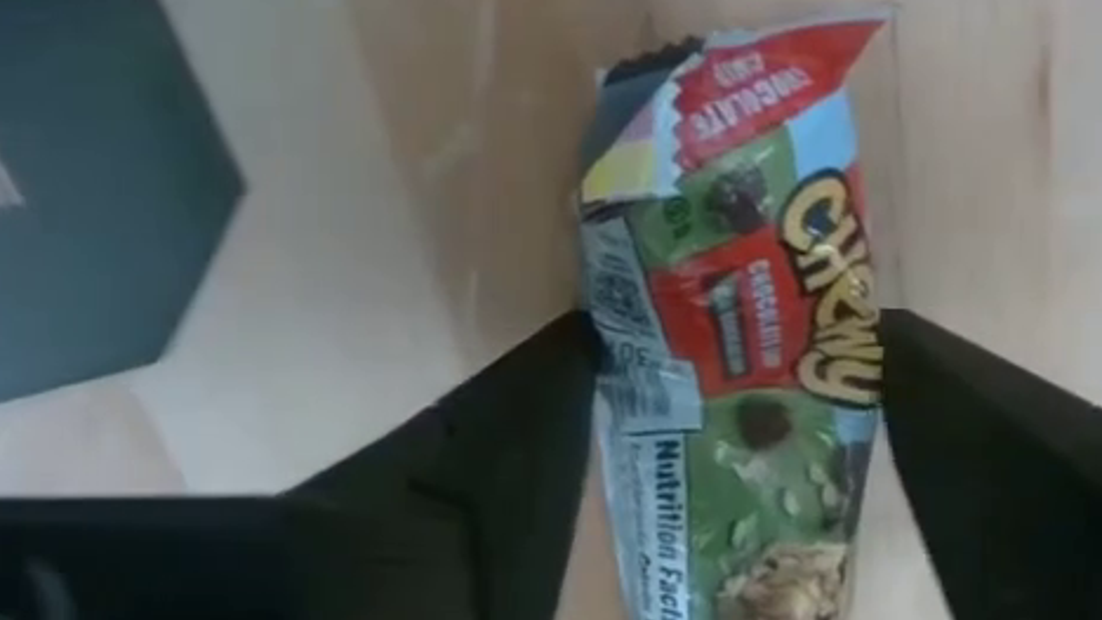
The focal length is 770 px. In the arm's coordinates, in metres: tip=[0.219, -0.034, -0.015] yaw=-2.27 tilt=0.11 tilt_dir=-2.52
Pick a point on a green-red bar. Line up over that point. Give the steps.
Green-red bar: at (731, 397)
Spot straight below the gripper: (739, 340)
Gap right in the image: about -0.003 m
Gap up in the image: about 0.001 m
Image right, in the arm's axes = (cos(yaw), sin(yaw)) = (cos(-2.27), sin(-2.27)) = (-0.644, -0.765)
Image up, in the arm's axes = (-sin(yaw), cos(yaw)) = (0.765, -0.644)
Move = gap right * image right + gap up * image up = -0.003 * (-0.644, -0.765) + 0.001 * (0.765, -0.644) = (0.003, 0.002) m
New position = tip + move = (0.219, -0.034) + (0.003, 0.002) = (0.222, -0.032) m
Distance to move = sqrt(0.003^2 + 0.002^2) = 0.004 m
Lined up before the move (within 0.02 m)? 0.004 < 0.02, so yes
